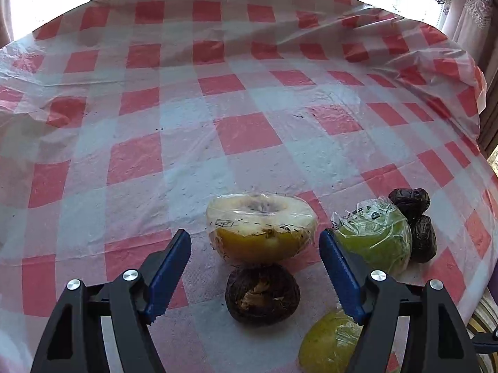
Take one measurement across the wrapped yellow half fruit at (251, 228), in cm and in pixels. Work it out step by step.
Real size ≈ 5.7 cm
Endpoints: (206, 228), (316, 228)
Size in the image = 316 - 206 = 110 px
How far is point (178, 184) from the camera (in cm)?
16.6
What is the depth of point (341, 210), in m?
0.16
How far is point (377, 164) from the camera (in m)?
0.20
